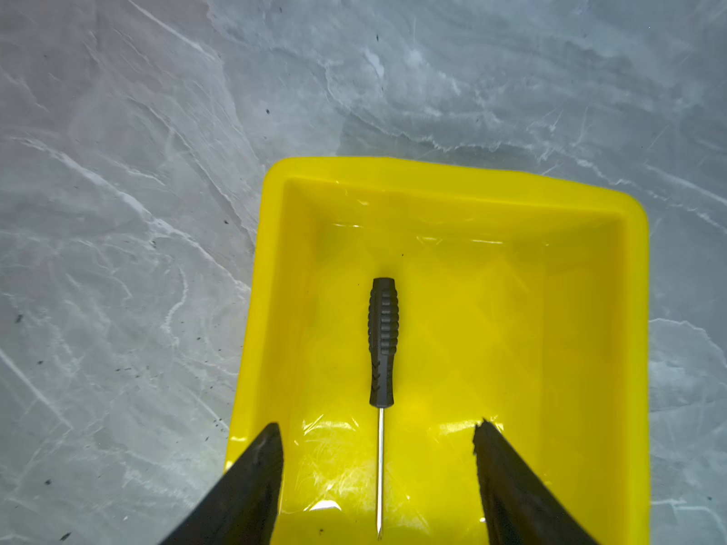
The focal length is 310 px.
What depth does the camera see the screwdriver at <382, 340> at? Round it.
about 19cm
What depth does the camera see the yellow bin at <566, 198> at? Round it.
about 14cm
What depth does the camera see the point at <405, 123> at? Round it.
about 22cm
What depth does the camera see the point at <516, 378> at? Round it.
about 19cm
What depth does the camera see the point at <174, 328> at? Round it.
about 22cm
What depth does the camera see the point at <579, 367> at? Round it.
about 15cm
